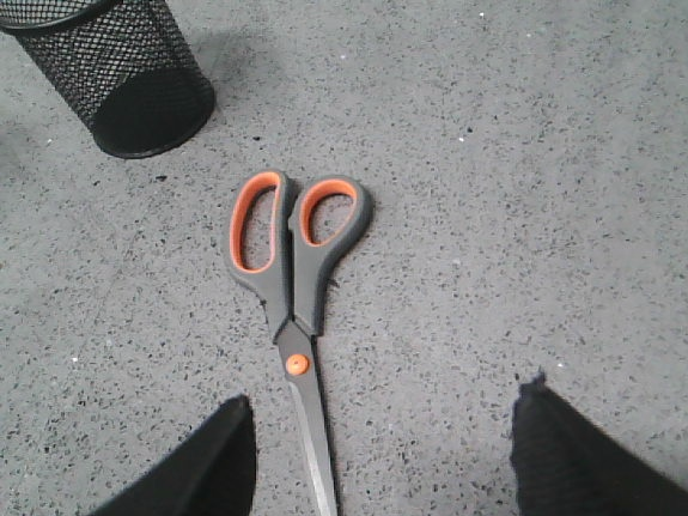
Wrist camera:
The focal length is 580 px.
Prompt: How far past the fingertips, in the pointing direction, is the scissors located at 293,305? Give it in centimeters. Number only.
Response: 16

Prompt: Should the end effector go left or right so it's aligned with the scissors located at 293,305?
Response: left

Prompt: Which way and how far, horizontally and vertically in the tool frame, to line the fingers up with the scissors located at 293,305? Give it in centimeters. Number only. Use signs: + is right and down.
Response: [-4, 4]

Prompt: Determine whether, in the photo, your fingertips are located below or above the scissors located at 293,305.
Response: below

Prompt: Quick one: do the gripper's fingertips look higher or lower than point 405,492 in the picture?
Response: higher

